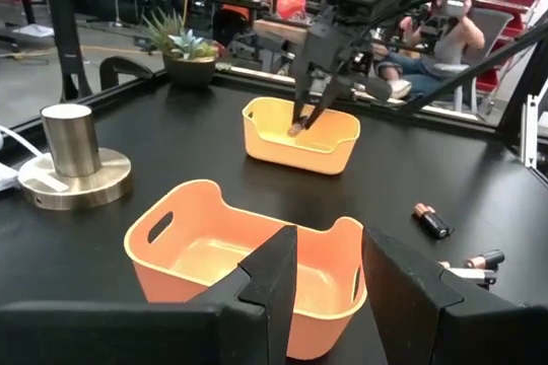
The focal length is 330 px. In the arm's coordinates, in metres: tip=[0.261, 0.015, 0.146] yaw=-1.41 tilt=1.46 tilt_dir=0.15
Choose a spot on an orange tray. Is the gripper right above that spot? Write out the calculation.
Orange tray: at (206, 252)
Where the gripper would land: below the image
Error right in the image: about -0.076 m
Error up in the image: about 0.138 m
Image right, in the arm's axes = (cos(yaw), sin(yaw)) = (cos(-1.41), sin(-1.41)) = (0.160, -0.987)
Image up, in the arm's axes = (-sin(yaw), cos(yaw)) = (0.987, 0.160)
Move = error right * image right + error up * image up = -0.076 * (0.160, -0.987) + 0.138 * (0.987, 0.160) = (0.124, 0.097) m
Goal = tip + move = (0.261, 0.015) + (0.124, 0.097) = (0.385, 0.112) m
Distance to move = sqrt(0.124^2 + 0.097^2) = 0.157 m
Lined up (within 0.02 m)? 0.157 >= 0.02, so no
